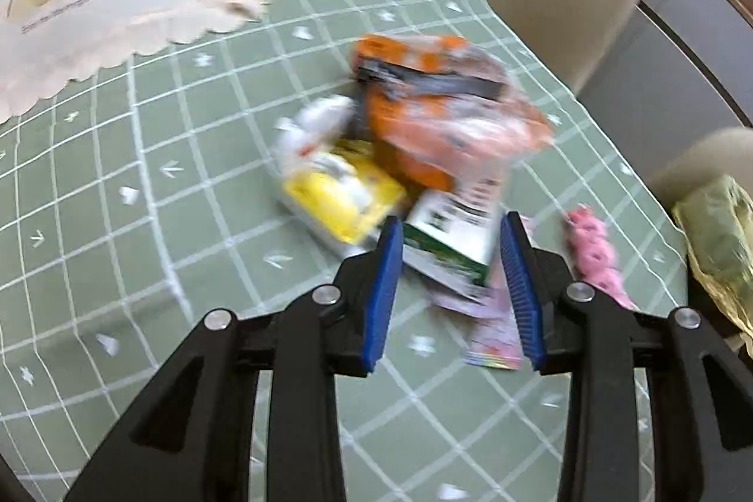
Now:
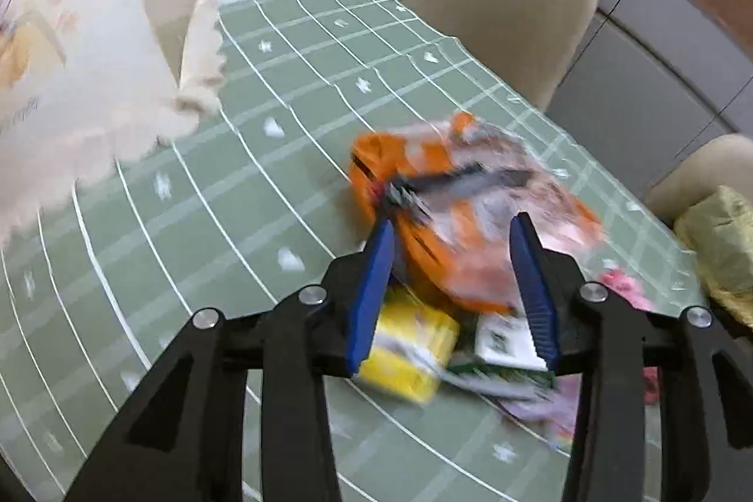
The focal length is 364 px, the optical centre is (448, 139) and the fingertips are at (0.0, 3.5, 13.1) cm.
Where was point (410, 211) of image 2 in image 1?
[386, 87]
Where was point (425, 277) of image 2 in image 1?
[387, 150]
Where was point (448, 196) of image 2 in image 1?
[423, 88]
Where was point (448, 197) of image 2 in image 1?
[423, 90]
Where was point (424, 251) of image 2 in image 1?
[391, 124]
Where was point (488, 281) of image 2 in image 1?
[440, 155]
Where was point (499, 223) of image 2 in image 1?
[460, 113]
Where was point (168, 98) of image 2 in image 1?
[222, 1]
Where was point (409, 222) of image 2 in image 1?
[383, 96]
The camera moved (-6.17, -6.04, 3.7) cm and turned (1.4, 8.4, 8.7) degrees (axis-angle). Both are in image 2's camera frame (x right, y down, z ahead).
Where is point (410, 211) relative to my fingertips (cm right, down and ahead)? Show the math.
Match in image 1: (386, 87)
Lens distortion: small
Without the rotation = (386, 87) rotated by (-1.4, -8.4, -8.7) degrees = (323, 109)
Disparity in y = 109 - 211 = -102 px
Pixels from centre = 109 - 139 = -30 px
Depth = (focal length * move down - pixels from centre * move ahead) / disparity = (364 * (-6.04) - (-30) * 3.7) / (-102) = (-2198.56 - (-111)) / (-102) = -2087.56 / (-102) = 20.5 cm
Right of the camera: about -2.2 cm
Down from the camera: about 4.2 cm
Offset = (right, down, depth) - fingertips = (-2.2, 4.2, 20.5) - (0.0, 3.5, 13.1) = (-2.2, 0.7, 7.4) cm
Between the fingers? no
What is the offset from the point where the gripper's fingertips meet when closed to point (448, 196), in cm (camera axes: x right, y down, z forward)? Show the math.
Match in image 1: (423, 88)
Lens distortion: small
Without the rotation = (423, 88) rotated by (-1.4, -8.4, -8.7) degrees = (362, 105)
Disparity in y = 105 - 196 = -91 px
Pixels from centre = 105 - 139 = -34 px
Depth = (focal length * move down - pixels from centre * move ahead) / disparity = (364 * (-6.04) - (-34) * 3.7) / (-91) = (-2198.56 - (-125.8)) / (-91) = -2072.76 / (-91) = 22.8 cm
Right of the camera = (x - centre x) * depth / focal length = (448 - 448) * 22.8 / 364 = 0.0 cm
Down from the camera = (y - centre y) * depth / focal length = (196 - 139) * 22.8 / 364 = 3.6 cm
Offset = (right, down, depth) - fingertips = (0.0, 3.6, 22.8) - (0.0, 3.5, 13.1) = (0.0, 0.1, 9.7) cm
Between the fingers? no
